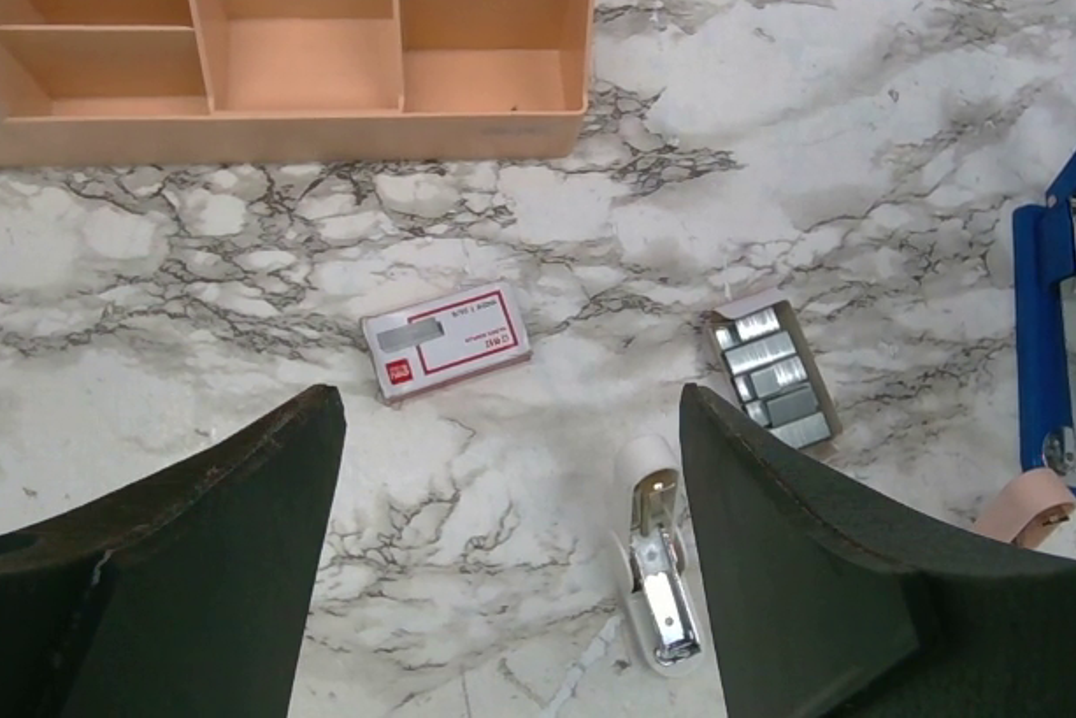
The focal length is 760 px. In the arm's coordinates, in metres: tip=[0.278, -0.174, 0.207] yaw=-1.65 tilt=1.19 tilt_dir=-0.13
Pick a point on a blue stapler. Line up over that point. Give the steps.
Blue stapler: pixel (1073, 411)
Spot straight below the gripper: (466, 486)
Error right in the image ≈ 0.283 m
Error up in the image ≈ 0.033 m
Image right, in the arm's axes = (cos(yaw), sin(yaw)) = (cos(-1.65), sin(-1.65)) = (-0.079, -0.997)
Image up, in the arm's axes = (-sin(yaw), cos(yaw)) = (0.997, -0.079)
Move = error right × image right + error up × image up = 0.283 × (-0.079, -0.997) + 0.033 × (0.997, -0.079) = (0.011, -0.285) m
Goal = tip + move = (0.278, -0.174) + (0.011, -0.285) = (0.289, -0.459) m
Length of the move = √(0.011² + (-0.285)²) = 0.285 m
Lined up to begin with (within 0.02 m)? 0.285 ≥ 0.02, so no
